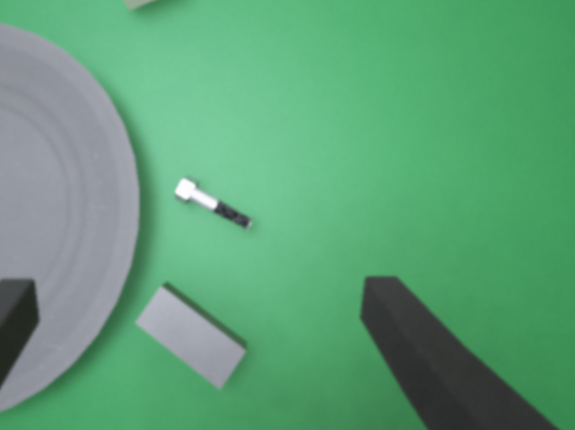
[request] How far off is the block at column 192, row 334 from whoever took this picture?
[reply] Somewhere near 0.197 m.
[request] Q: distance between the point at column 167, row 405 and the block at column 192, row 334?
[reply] roughly 0.043 m
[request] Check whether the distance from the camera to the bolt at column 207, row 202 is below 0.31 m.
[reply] Yes
